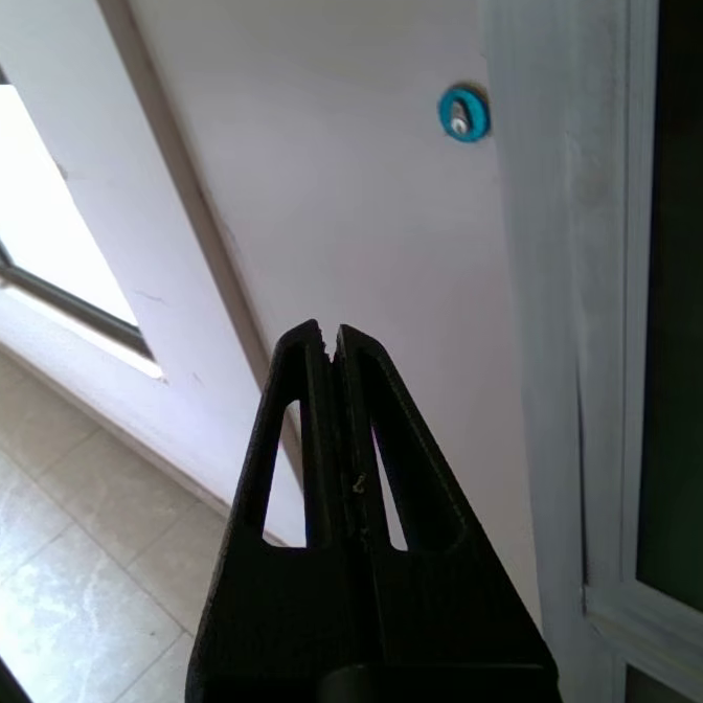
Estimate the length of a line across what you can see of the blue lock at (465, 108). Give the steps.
True span: about 4.9 cm
Edge pixels: (465, 84), (465, 141)
Apparent span = 141 - 84 = 57 px
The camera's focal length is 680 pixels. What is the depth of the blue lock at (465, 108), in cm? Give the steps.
Distance = focal length * true span / apparent span = 680 * 4.9 / 57 = 58.5 cm
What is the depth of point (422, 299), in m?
0.79
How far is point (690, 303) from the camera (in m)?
0.29
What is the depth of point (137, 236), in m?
1.20
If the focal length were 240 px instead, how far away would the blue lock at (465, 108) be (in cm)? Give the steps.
Distance = focal length * true span / apparent span = 240 * 4.9 / 57 = 20.6 cm
